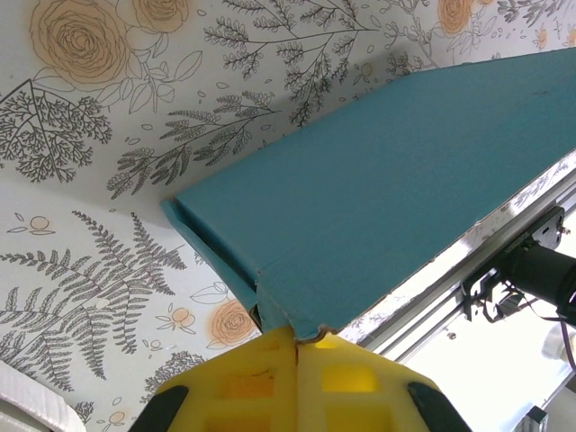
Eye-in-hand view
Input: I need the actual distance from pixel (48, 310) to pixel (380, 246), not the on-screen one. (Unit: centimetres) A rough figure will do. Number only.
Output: 19
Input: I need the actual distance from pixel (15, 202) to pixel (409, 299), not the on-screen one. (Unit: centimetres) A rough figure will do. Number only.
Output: 34
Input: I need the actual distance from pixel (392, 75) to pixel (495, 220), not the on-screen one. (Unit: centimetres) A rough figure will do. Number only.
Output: 24
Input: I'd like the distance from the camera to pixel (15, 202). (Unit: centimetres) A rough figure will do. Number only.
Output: 17
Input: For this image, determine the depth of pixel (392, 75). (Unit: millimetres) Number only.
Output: 259
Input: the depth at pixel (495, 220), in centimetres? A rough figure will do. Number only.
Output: 41
